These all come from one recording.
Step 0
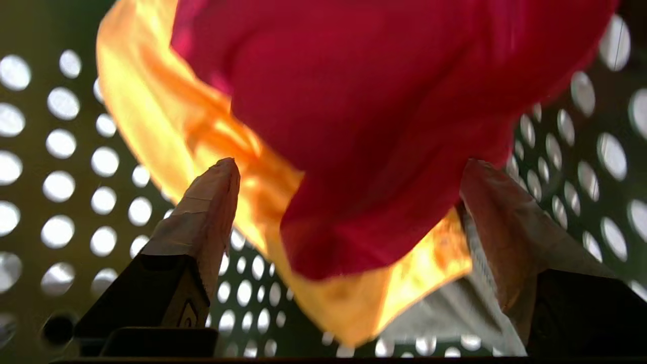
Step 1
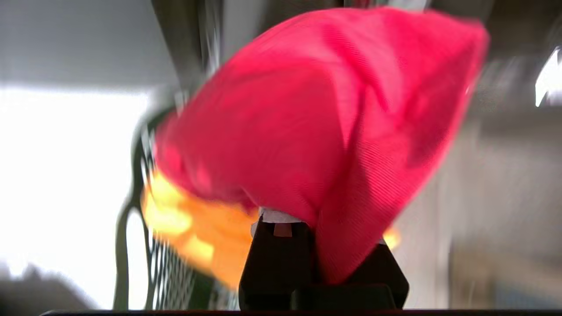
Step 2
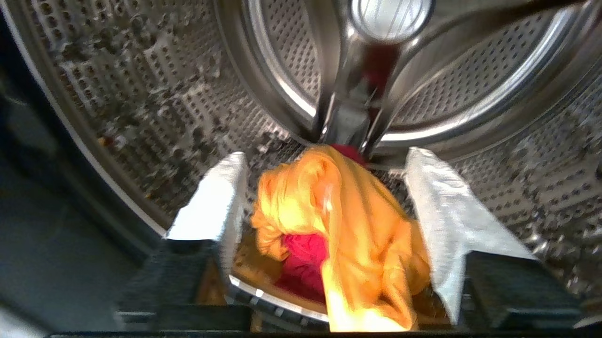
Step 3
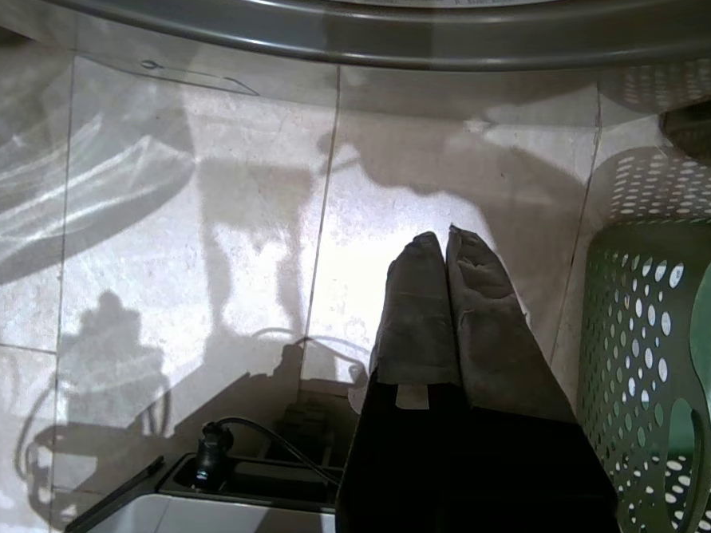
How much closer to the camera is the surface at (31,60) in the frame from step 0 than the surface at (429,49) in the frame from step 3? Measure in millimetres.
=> 174 mm
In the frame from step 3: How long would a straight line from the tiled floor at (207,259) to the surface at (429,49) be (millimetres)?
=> Approximately 460 mm
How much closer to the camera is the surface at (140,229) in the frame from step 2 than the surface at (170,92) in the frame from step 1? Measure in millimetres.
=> 366 mm
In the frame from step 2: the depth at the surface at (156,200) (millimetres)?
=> Approximately 265 mm
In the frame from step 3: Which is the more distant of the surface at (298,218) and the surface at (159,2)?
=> The surface at (298,218)
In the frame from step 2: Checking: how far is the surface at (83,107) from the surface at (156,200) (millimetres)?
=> Approximately 93 mm
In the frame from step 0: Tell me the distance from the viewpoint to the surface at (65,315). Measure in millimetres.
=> Approximately 159 mm
